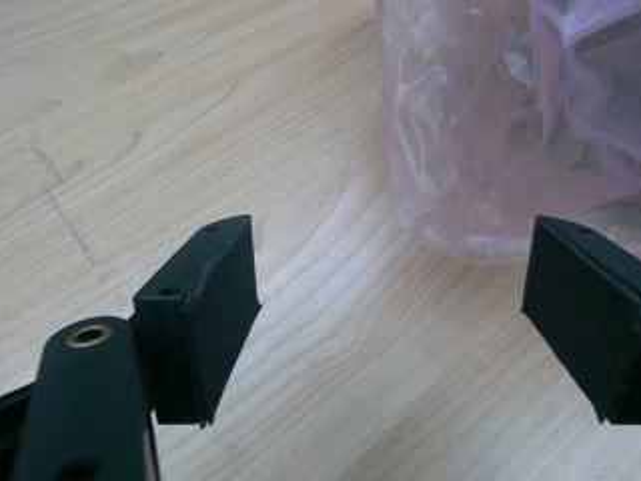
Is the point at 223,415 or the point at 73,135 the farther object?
the point at 73,135

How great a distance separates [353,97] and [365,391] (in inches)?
6.68

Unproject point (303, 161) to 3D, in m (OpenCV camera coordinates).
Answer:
(-0.008, -0.041, 0.229)

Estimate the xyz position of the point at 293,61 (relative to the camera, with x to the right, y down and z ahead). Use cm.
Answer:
(-1.7, -11.4, 27.9)

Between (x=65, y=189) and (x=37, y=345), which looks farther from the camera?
(x=65, y=189)

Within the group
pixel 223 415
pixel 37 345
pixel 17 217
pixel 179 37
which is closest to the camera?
pixel 223 415

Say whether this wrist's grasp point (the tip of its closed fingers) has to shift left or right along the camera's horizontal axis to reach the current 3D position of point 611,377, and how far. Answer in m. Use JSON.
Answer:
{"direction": "right", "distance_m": 0.032}

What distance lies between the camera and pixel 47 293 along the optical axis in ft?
0.641

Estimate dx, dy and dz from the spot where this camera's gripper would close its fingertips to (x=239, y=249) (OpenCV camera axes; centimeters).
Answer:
(-3.8, 0.0, -1.0)

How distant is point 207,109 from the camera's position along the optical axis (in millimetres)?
257

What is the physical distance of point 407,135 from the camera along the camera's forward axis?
7.79 inches

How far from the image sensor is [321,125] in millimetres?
244

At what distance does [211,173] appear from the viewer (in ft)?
0.749

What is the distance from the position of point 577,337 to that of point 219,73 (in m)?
0.256

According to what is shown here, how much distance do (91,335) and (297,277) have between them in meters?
0.118

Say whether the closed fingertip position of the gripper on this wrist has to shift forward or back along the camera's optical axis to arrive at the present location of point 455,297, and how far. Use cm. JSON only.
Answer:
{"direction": "forward", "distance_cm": 6.8}

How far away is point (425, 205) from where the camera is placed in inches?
7.66

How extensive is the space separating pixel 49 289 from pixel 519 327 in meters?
0.199

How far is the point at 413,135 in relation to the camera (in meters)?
0.197

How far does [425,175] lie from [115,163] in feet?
0.528

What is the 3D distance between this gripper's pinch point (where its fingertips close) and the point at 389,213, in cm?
9.7

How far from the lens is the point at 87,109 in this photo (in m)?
0.264

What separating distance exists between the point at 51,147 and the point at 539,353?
0.864 feet

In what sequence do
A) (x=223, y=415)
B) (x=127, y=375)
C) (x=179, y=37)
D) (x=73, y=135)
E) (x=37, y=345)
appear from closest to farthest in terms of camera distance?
(x=127, y=375) → (x=223, y=415) → (x=37, y=345) → (x=73, y=135) → (x=179, y=37)

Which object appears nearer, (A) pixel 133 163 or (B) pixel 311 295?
(B) pixel 311 295

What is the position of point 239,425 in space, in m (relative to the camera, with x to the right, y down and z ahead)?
(-0.029, 0.066, 0.158)

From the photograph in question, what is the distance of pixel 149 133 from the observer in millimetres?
249
